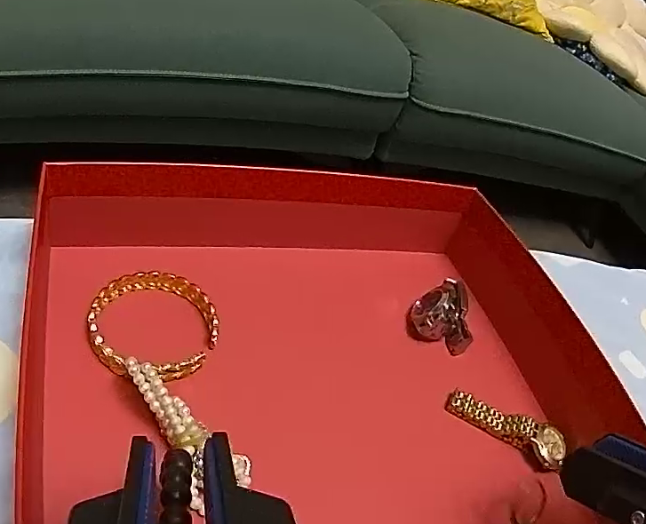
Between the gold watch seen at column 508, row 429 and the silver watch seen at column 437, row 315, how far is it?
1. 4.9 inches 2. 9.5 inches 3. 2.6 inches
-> 3
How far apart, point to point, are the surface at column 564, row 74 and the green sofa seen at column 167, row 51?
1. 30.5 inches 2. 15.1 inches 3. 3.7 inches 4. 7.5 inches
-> 1
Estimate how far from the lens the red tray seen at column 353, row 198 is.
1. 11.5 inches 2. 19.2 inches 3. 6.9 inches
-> 1
